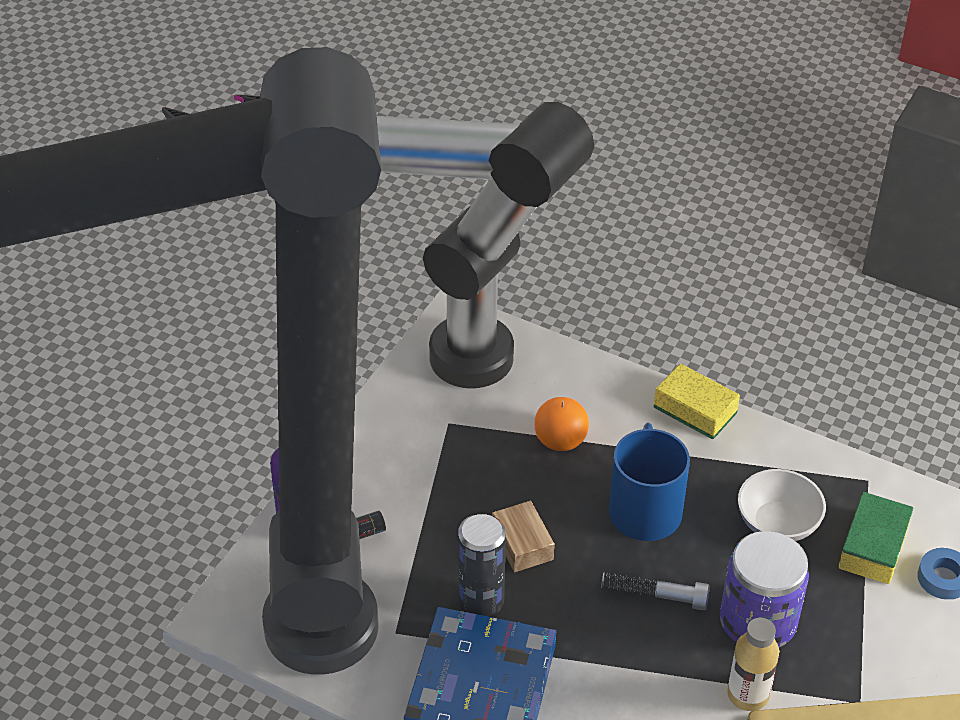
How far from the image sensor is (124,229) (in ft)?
11.349

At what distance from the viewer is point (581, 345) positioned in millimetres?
2369

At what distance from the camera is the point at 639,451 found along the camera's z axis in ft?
7.072

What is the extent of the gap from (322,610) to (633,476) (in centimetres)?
45.5

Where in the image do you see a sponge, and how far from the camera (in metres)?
(875, 537), 2.102 metres

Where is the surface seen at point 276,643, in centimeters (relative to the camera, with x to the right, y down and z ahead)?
(-22.8, 31.7, 200.1)

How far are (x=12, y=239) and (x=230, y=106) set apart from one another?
8.68 inches

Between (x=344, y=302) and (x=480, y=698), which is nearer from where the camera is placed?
(x=344, y=302)

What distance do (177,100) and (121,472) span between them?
39.83 inches

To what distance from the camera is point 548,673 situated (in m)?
2.012

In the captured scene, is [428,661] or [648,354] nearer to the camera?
[428,661]

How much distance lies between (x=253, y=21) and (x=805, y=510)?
2.180 meters

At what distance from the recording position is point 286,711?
2.715m

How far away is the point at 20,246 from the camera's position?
3.424m

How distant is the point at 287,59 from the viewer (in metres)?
1.530

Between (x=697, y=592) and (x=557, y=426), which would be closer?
(x=697, y=592)

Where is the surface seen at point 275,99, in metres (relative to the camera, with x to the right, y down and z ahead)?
(-0.172, -0.219, 1.506)

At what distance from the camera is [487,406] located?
2293mm
